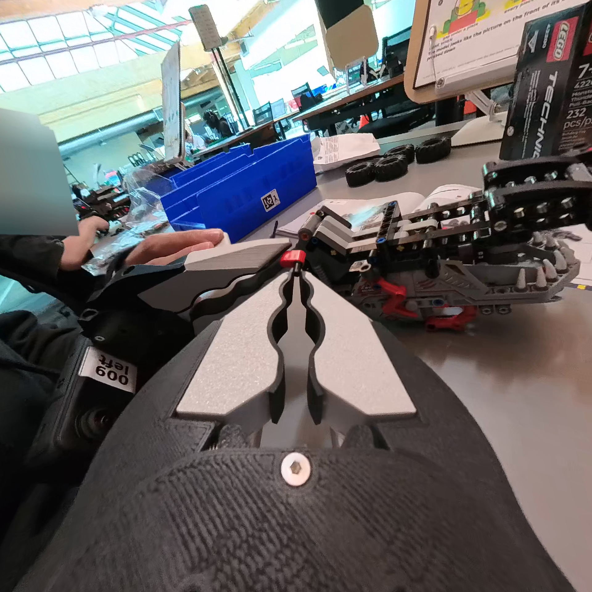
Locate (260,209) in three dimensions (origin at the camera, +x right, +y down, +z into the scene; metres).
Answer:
(-0.070, -0.167, 0.482)

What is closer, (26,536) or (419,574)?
(419,574)

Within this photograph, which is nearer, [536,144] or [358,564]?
[358,564]

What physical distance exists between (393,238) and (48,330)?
37.2cm

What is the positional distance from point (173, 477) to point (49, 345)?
1.067ft

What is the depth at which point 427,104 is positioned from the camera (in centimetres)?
198.4

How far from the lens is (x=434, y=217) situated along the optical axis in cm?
16.4

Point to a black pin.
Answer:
(297, 267)

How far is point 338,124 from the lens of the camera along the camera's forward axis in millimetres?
2576

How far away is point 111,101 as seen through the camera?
459.6cm

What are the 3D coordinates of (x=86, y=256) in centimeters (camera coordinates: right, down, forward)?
(-79.6, -15.2, 94.3)

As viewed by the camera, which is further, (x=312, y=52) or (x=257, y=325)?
(x=312, y=52)

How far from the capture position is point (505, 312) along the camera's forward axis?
148 millimetres

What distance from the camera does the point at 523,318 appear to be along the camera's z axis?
16.8cm

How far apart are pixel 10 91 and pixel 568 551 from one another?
693.9 cm

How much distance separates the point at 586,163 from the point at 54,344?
0.45 meters

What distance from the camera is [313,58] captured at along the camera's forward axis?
4924 millimetres

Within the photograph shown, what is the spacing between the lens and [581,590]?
87 millimetres

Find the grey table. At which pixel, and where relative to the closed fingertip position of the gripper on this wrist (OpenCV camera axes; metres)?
(496,368), offset (0.122, 0.059, -0.002)
